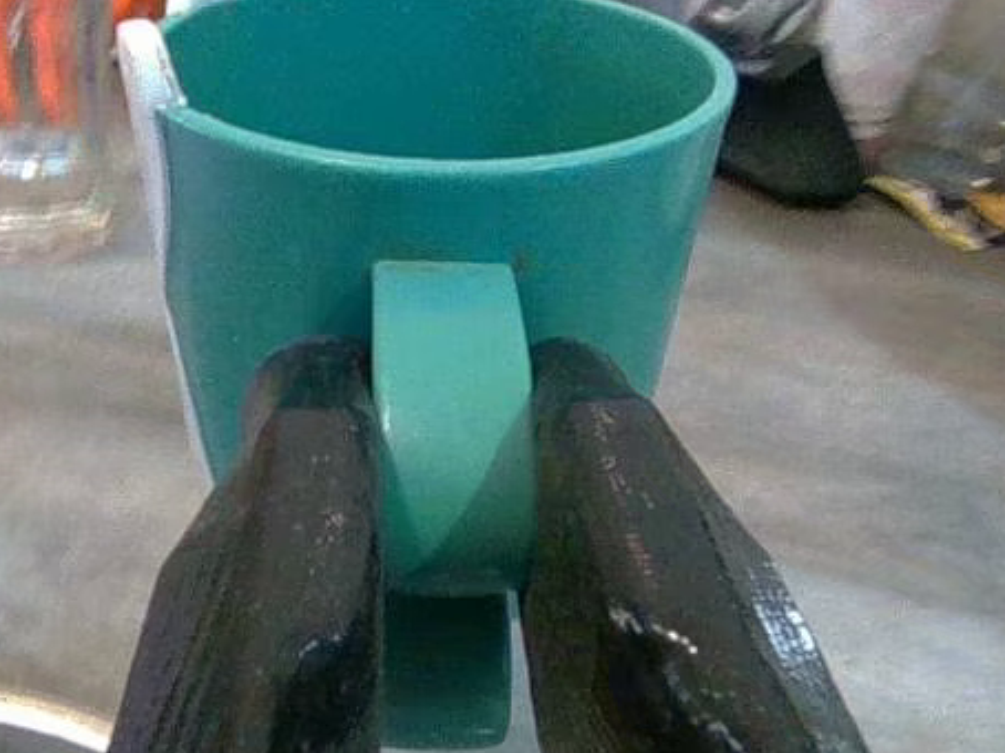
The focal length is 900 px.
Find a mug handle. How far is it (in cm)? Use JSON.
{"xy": [448, 419], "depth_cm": 7.8}
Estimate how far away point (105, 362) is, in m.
0.263
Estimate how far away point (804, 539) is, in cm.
22.9
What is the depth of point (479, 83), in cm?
15.9
